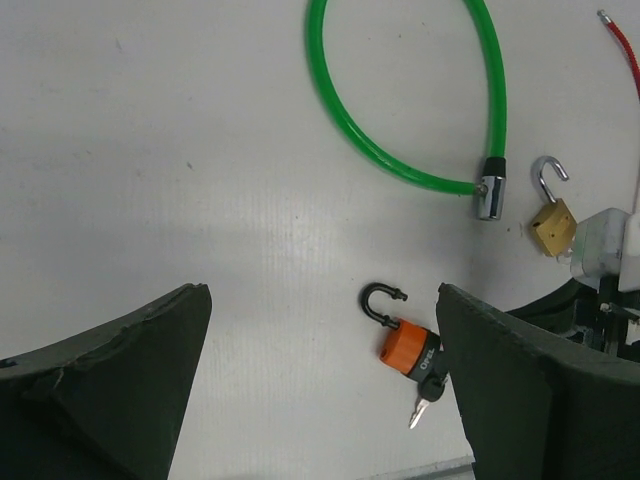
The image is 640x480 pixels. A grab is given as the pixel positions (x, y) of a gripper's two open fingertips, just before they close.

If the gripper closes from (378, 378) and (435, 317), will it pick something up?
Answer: Yes

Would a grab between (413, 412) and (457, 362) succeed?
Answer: No

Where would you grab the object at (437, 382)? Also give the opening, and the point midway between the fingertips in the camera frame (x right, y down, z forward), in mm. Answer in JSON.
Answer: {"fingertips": [[374, 373], [434, 319]], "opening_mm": 74, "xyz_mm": [76, 92, 351]}

